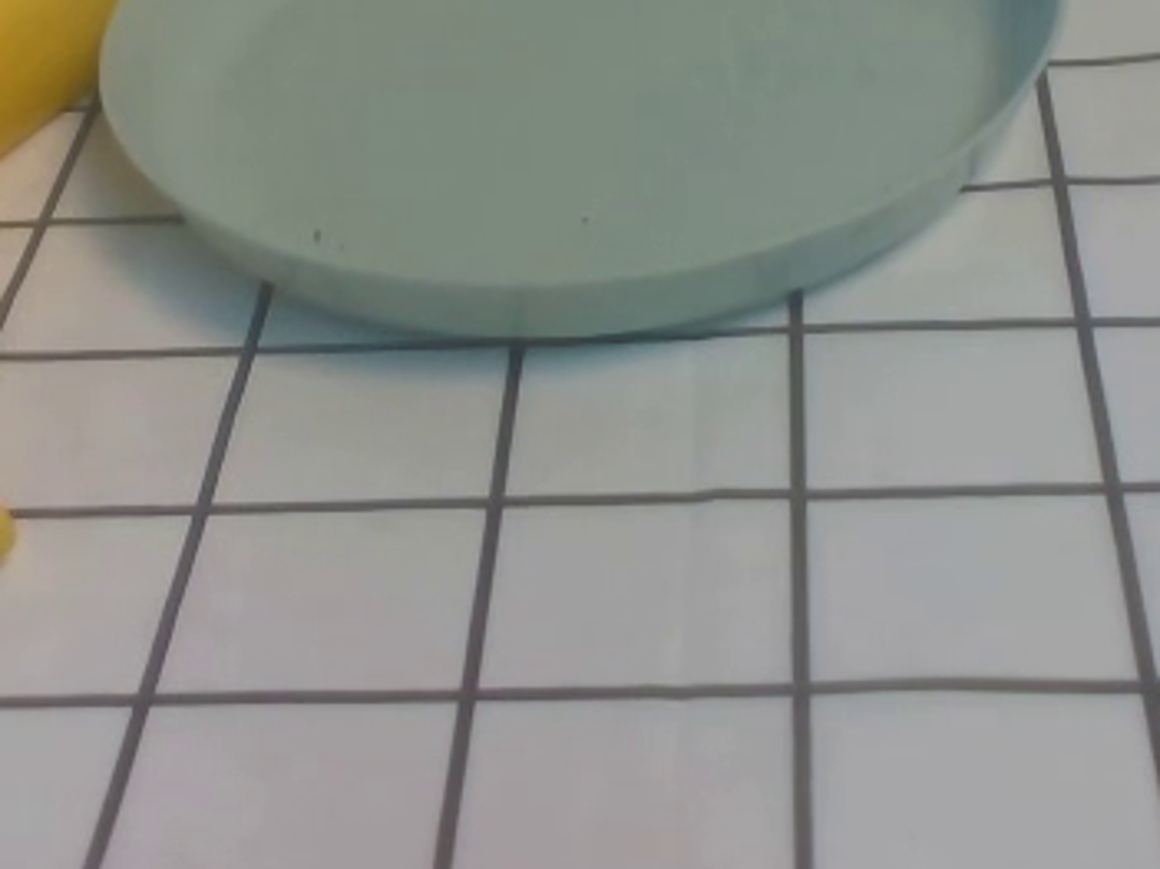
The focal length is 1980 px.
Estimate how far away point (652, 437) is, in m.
0.33
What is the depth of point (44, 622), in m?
0.30
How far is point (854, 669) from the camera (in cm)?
28.8
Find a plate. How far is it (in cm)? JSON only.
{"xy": [586, 54], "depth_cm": 40.5}
